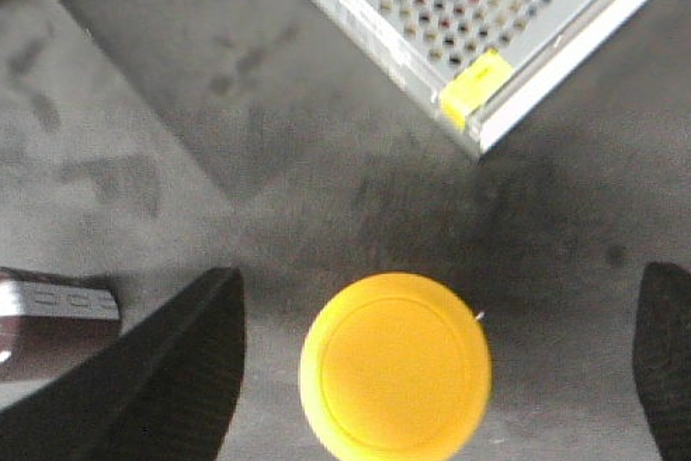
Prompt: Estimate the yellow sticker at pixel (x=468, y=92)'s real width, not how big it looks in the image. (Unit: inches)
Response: 0.5 in

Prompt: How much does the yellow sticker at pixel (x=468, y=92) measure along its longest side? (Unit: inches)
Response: 0.9 in

